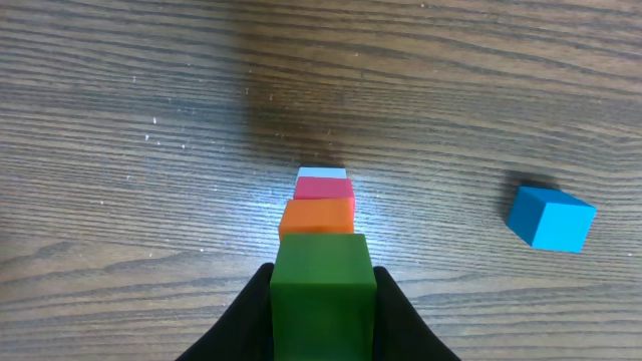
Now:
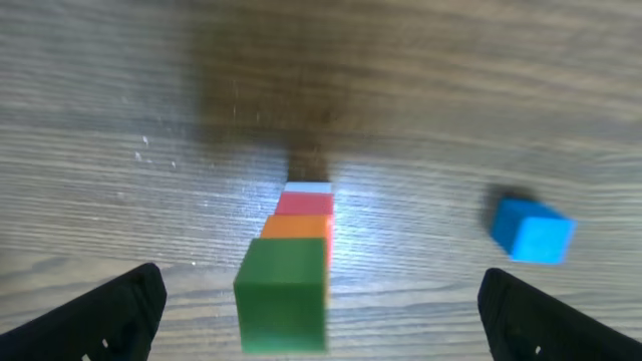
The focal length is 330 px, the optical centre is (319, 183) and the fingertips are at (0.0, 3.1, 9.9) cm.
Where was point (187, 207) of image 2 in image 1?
[196, 191]
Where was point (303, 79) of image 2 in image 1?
[318, 58]
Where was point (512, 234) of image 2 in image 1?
[532, 222]
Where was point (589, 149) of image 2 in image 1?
[611, 136]
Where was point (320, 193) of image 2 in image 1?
[337, 178]
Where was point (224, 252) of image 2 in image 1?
[233, 238]
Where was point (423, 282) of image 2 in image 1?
[437, 272]
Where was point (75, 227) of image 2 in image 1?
[81, 211]
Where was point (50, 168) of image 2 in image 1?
[57, 150]
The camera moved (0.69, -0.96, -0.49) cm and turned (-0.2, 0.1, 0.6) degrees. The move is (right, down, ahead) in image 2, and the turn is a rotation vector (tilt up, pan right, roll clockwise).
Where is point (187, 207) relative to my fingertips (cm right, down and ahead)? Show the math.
Same point in image 1: (196, 191)
Lens distortion: small
With the camera's turn undone = (196, 191) rotated by (0.2, -0.1, -0.6) degrees = (195, 191)
Shift in y = 191 - 207 = -16 px
Pixels from centre = 191 - 183 = 8 px
Depth = (focal length · move down - pixels from centre · move ahead) / shift = (330 · (-0.96) - 8 · (-0.49)) / (-16) = (-316.8 - (-3.92)) / (-16) = -312.88 / (-16) = 19.6 cm
Right of the camera = (x - centre x) · depth / focal length = (187 - 319) · 19.6 / 330 = -7.8 cm
Down from the camera = (y - centre y) · depth / focal length = (207 - 183) · 19.6 / 330 = 1.4 cm
Offset = (right, down, depth) - fingertips = (-7.8, 1.4, 19.6) - (0.0, 3.1, 9.9) = (-7.8, -1.7, 9.7) cm
Between the fingers? no
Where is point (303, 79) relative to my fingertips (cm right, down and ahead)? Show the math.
Same point in image 1: (318, 58)
Lens distortion: small
With the camera's turn undone = (318, 58) rotated by (0.2, -0.1, -0.6) degrees = (316, 57)
Shift in y = 57 - 79 = -22 px
Pixels from centre = 57 - 183 = -126 px
Depth = (focal length · move down - pixels from centre · move ahead) / shift = (330 · (-0.96) - (-126) · (-0.49)) / (-22) = (-316.8 - 61.74) / (-22) = -378.54 / (-22) = 17.2 cm
Right of the camera = (x - centre x) · depth / focal length = (303 - 319) · 17.2 / 330 = -0.8 cm
Down from the camera = (y - centre y) · depth / focal length = (79 - 183) · 17.2 / 330 = -5.4 cm
Offset = (right, down, depth) - fingertips = (-0.8, -5.4, 17.2) - (0.0, 3.1, 9.9) = (-0.8, -8.5, 7.3) cm
Between the fingers? no
